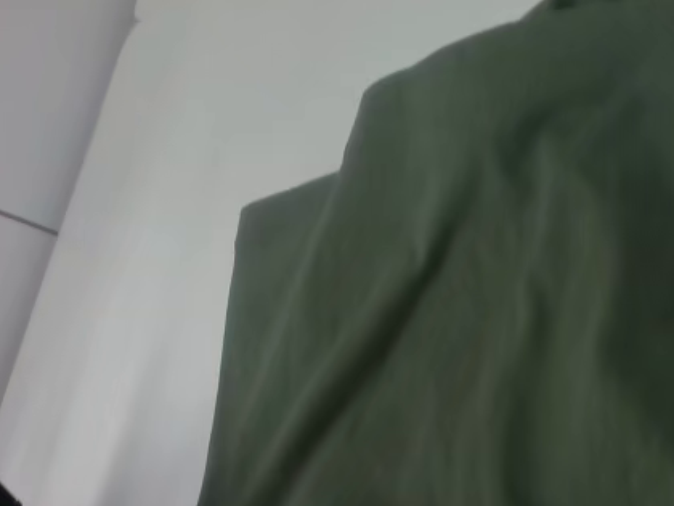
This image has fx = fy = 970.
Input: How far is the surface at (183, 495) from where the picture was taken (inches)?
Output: 18.2 in
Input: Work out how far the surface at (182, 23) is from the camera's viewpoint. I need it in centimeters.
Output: 75.4 cm
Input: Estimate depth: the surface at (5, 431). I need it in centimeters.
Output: 79.3 cm
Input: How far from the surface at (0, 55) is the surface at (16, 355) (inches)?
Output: 10.6 in
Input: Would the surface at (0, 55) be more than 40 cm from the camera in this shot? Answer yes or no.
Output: yes
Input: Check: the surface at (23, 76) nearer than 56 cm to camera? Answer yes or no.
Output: no
